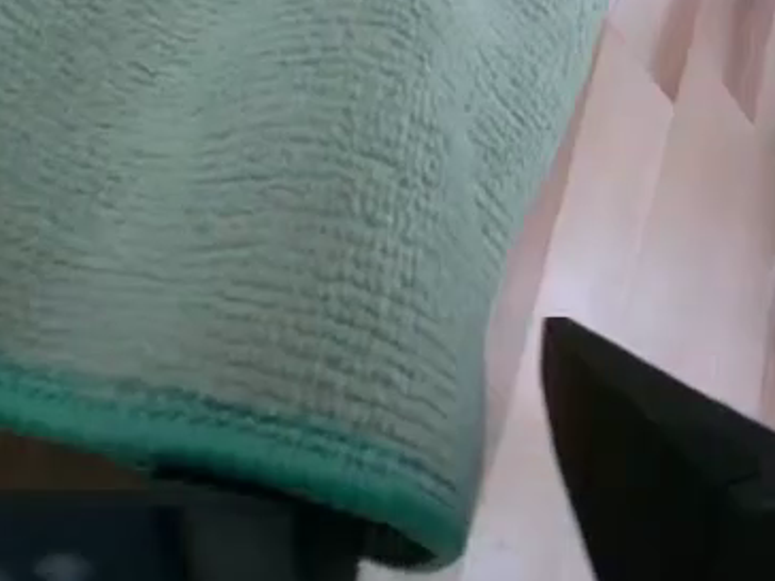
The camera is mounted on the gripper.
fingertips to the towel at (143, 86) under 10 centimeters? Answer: yes
